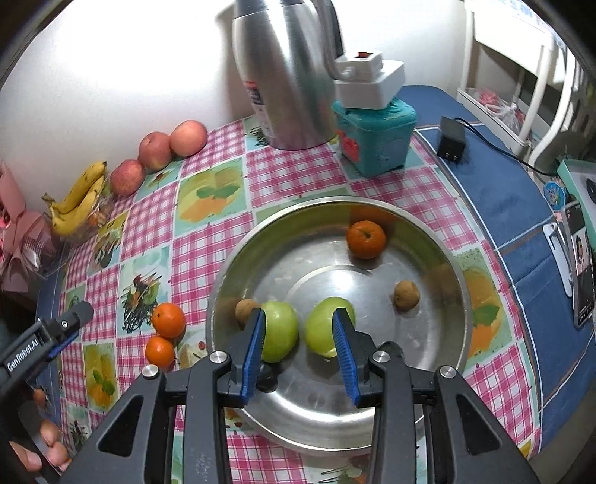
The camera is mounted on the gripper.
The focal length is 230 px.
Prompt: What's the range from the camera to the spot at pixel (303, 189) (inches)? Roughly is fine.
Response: 11

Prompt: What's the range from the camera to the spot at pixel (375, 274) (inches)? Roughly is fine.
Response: 8

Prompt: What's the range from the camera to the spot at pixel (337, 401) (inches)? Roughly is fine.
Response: 7

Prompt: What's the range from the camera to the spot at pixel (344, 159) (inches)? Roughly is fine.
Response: 11

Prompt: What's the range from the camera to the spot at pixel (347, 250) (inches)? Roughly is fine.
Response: 9

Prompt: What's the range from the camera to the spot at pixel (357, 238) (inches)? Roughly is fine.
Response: 8

